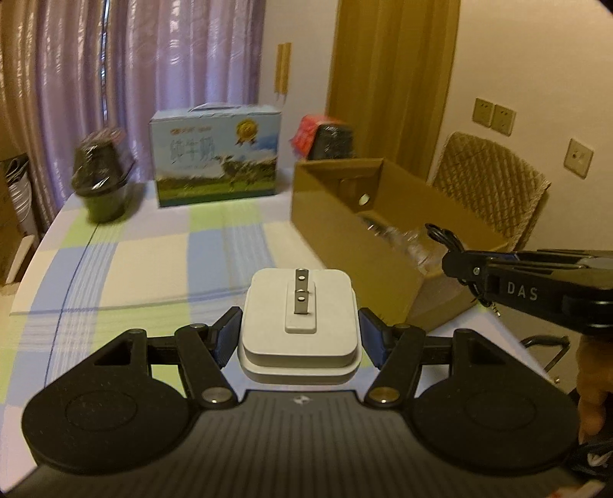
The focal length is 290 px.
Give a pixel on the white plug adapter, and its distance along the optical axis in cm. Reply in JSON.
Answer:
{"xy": [300, 322], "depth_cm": 12.7}

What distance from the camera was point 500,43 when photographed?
0.594m

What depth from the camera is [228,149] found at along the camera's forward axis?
0.566 meters

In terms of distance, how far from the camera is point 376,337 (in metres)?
0.113

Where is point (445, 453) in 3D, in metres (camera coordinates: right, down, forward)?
(0.028, 0.040, 0.038)

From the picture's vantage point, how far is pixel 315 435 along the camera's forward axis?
4.8 centimetres

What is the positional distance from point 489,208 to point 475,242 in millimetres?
483

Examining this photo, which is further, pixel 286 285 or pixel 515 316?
pixel 515 316

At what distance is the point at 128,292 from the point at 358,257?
34.5 cm

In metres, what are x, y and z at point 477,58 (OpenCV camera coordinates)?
(0.617, -0.649, 0.704)

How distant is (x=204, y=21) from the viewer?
3.456 feet

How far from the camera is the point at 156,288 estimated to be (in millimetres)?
396

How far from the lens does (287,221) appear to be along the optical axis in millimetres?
588

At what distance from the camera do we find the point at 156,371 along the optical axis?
28.1 centimetres

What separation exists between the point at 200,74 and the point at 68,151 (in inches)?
32.91

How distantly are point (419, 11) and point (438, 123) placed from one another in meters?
0.445

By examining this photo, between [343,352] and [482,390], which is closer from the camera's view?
[482,390]

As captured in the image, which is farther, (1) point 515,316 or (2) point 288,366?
(1) point 515,316
